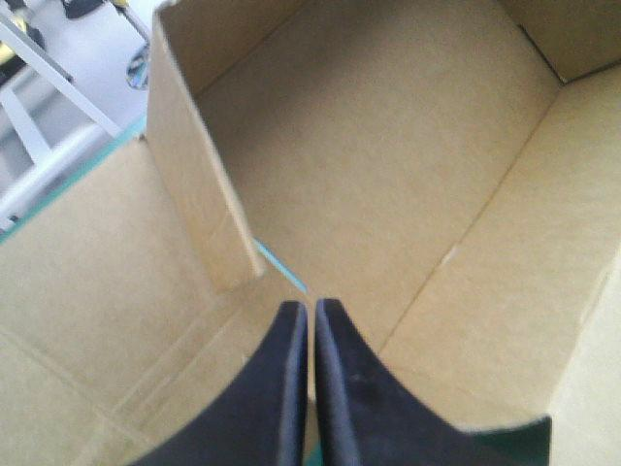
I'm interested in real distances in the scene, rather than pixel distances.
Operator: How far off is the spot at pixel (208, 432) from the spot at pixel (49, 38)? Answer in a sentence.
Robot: The spot at pixel (49, 38) and the spot at pixel (208, 432) are 3.070 metres apart.
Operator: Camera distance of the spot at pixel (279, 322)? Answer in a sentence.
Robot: The spot at pixel (279, 322) sits 0.103 metres from the camera.
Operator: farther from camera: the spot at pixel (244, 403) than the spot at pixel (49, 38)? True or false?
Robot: false
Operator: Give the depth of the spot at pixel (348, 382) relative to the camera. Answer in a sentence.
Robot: The camera is separated from the spot at pixel (348, 382) by 0.079 metres.
